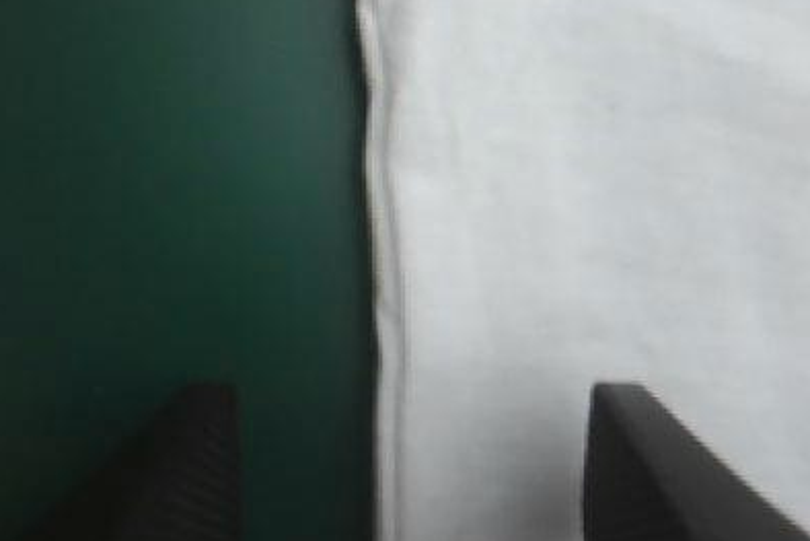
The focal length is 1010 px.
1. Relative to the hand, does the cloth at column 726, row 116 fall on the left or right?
Right
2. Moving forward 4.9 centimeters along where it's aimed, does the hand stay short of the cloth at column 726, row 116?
Nope
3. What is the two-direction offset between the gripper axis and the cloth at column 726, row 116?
Right 4.0 centimeters and up 3.4 centimeters
